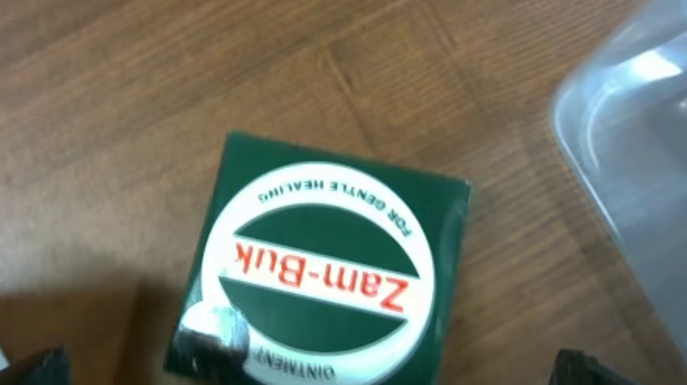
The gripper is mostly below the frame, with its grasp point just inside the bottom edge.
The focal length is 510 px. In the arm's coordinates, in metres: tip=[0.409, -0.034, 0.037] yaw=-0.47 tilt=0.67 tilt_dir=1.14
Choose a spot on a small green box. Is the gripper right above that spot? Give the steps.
Small green box: pixel (314, 322)
Going straight down, the gripper lands at: (312, 360)
Offset right in the picture ≈ 0.001 m
Offset up in the picture ≈ 0.009 m
Picture right, in the arm's axes = (cos(yaw), sin(yaw)) = (cos(-0.47), sin(-0.47)) = (0.892, -0.453)
Picture up, in the arm's axes = (-sin(yaw), cos(yaw)) = (0.453, 0.892)
Move = offset right × picture right + offset up × picture up = 0.001 × (0.892, -0.453) + 0.009 × (0.453, 0.892) = (0.005, 0.008) m
Target = tip + move = (0.409, -0.034) + (0.005, 0.008) = (0.414, -0.026) m
Length of the move = √(0.005² + 0.008²) = 0.009 m
Lined up (within 0.02 m)? 0.009 < 0.02, so yes
